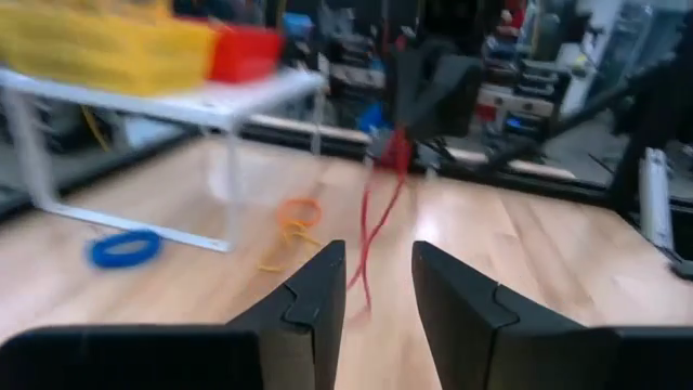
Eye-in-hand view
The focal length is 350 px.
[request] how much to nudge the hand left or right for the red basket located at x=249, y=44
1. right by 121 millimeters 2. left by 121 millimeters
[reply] 2. left by 121 millimeters
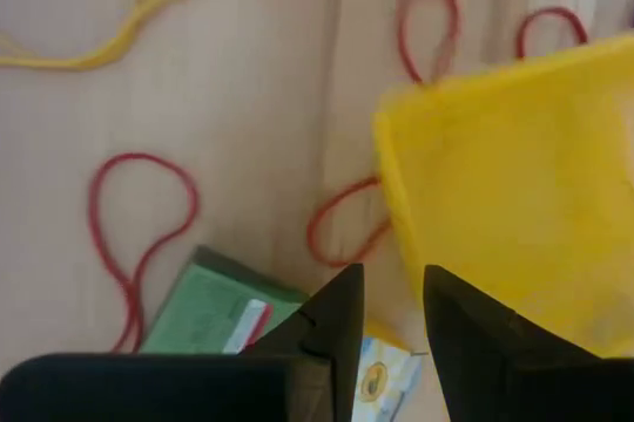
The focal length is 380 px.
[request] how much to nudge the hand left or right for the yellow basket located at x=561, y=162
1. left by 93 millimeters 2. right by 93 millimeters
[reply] 2. right by 93 millimeters
